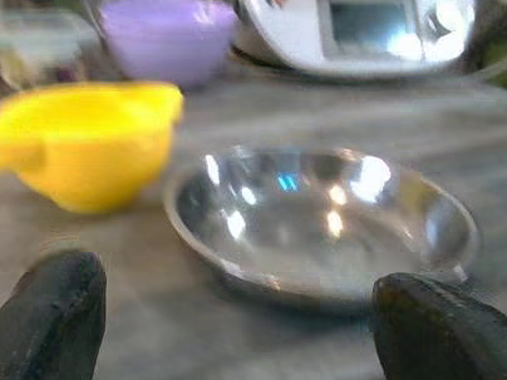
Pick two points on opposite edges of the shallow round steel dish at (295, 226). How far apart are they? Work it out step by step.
Physical size ≈ 15.0 cm
Endpoints: (173, 224), (478, 231)
Size in pixels = sqrt((478 - 173)^2 + (231 - 224)^2) = 305 px
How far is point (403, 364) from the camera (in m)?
0.090
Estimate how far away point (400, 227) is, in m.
0.291
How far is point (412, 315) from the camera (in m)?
0.086
